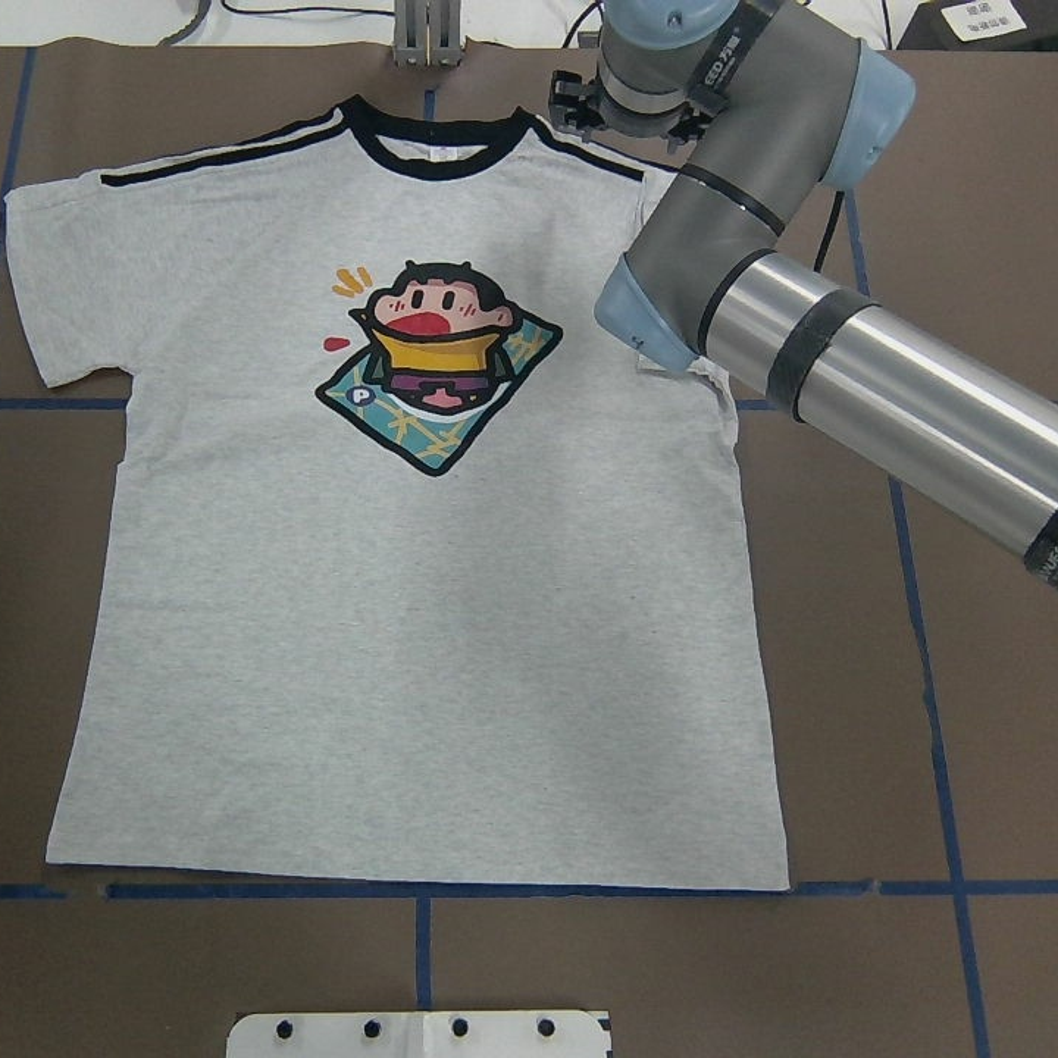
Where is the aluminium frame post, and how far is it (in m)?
(426, 33), 0.992 m
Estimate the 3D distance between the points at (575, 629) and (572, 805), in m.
0.138
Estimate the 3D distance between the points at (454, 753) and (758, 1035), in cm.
29.1
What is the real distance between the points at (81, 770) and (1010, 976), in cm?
70.1
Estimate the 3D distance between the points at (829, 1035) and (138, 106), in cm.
100.8
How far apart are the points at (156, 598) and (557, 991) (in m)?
0.427
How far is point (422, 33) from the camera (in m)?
0.992
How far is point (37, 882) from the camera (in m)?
0.756
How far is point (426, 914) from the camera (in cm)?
75.3
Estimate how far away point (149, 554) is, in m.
0.848
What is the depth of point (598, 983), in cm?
73.6
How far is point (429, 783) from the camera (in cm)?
78.2
